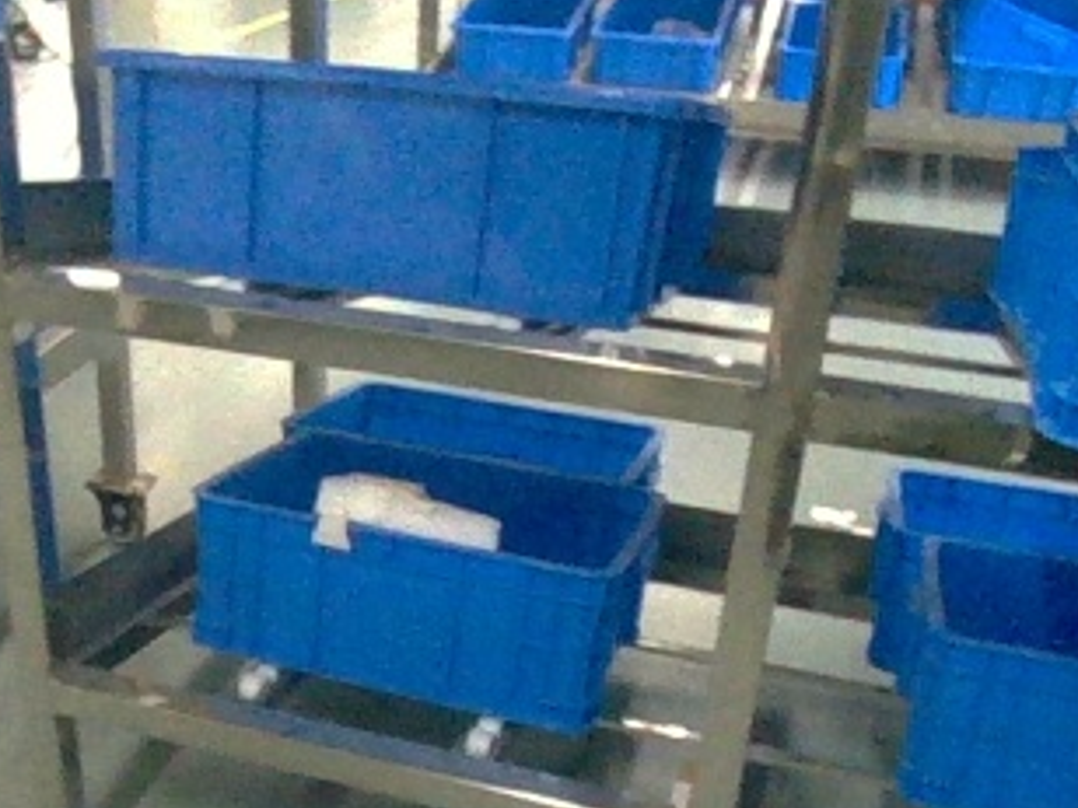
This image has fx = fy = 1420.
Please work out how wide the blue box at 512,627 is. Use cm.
Something like 42.8 cm.
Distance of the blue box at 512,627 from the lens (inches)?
It's 51.9 in away.
